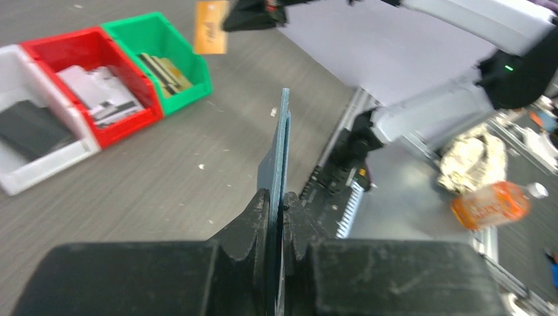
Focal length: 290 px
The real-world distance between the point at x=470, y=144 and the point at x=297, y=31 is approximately 62 cm.
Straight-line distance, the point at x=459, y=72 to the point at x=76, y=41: 84 cm.
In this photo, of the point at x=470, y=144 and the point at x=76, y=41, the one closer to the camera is the point at x=76, y=41.
